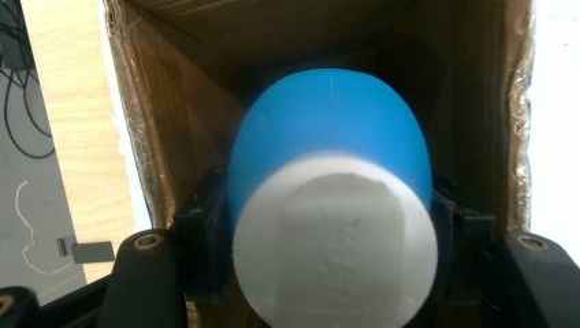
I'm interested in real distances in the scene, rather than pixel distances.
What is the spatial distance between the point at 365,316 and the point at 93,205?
1.064ft

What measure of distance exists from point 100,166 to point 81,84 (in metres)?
0.079

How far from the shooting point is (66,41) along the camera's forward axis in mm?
272

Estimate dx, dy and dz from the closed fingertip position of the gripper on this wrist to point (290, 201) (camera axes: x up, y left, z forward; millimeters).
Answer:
(0, 9, -54)

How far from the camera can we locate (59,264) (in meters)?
1.197

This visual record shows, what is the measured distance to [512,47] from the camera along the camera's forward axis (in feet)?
0.226

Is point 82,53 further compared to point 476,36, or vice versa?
point 82,53

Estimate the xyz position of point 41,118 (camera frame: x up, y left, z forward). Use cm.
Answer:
(16.9, 90.9, 107.8)

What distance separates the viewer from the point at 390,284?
0.062 meters

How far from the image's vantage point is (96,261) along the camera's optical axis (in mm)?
312

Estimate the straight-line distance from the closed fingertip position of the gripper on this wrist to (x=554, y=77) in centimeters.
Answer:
21.7

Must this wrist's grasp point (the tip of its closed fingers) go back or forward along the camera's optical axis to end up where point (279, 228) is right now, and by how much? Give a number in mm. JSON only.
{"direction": "back", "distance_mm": 53}

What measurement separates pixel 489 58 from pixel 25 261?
1.661 meters

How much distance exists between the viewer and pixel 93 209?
0.998ft

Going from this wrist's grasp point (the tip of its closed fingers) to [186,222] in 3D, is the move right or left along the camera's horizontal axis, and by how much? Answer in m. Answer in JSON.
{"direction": "left", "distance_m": 0.033}

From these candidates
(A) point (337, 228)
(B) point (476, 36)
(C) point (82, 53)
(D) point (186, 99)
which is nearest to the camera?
(A) point (337, 228)

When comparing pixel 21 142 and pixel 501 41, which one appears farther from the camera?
pixel 21 142

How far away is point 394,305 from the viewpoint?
63 mm

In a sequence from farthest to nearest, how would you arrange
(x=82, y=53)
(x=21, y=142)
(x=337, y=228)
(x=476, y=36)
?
(x=21, y=142)
(x=82, y=53)
(x=476, y=36)
(x=337, y=228)

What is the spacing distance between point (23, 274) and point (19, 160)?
1.566ft

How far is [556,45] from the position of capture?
20.9 cm

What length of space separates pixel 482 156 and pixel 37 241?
61.86 inches

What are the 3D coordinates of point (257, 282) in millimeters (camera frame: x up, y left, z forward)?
(-25, 7, 64)

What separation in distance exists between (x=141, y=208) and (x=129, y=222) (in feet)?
0.072

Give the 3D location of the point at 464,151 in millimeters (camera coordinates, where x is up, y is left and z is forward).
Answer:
(4, -53, 91)

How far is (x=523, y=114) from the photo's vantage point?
0.232 ft
